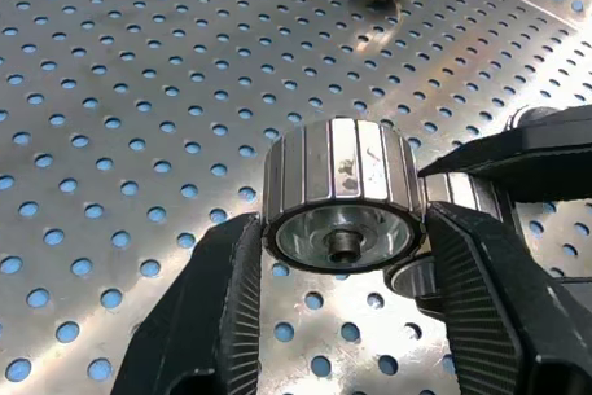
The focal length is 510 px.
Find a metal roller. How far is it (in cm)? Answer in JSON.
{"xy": [341, 196], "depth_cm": 9.0}
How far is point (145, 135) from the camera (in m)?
0.204
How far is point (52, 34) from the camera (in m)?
0.234
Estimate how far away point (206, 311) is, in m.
0.068
